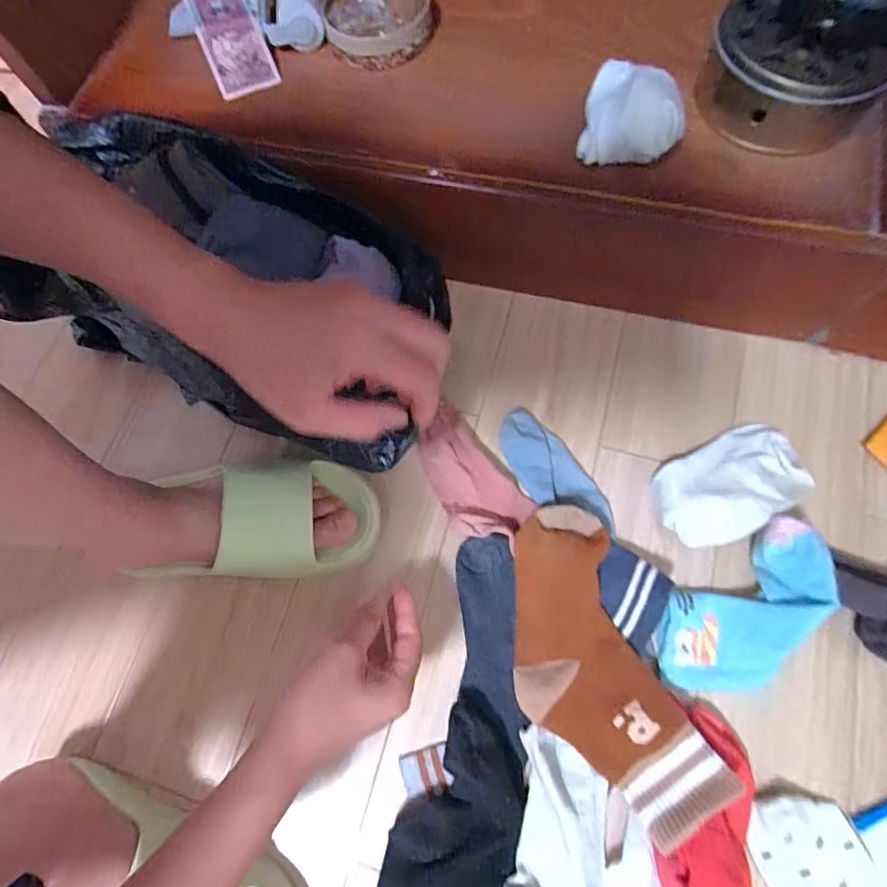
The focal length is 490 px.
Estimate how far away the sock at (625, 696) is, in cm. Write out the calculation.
Edges: (517, 530), (682, 844)
Actual span ≈ 29.5 cm
Apparent span = √((682 - 517)² + (844 - 530)²) = 355 px
Distance from the camera = focal length × actual span / apparent span = 490 × 29.5 / 355 = 40.7 cm
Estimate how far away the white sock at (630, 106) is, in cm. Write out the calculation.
Edges: (583, 113), (685, 113)
Actual span ≈ 8.5 cm
Apparent span = 685 - 583 = 102 px
Distance from the camera = focal length × actual span / apparent span = 490 × 8.5 / 102 = 40.8 cm
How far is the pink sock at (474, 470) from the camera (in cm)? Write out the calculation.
Edges: (423, 432), (512, 541)
Actual span ≈ 13.6 cm
Apparent span = √((512 - 423)² + (541 - 432)²) = 141 px
Distance from the camera = focal length × actual span / apparent span = 490 × 13.6 / 141 = 47.3 cm
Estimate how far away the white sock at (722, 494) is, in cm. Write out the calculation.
Edges: (661, 522), (795, 453)
Actual span ≈ 14.0 cm
Apparent span = √((795 - 661)² + (522 - 453)²) = 151 px
Distance from the camera = focal length × actual span / apparent span = 490 × 14.0 / 151 = 45.4 cm
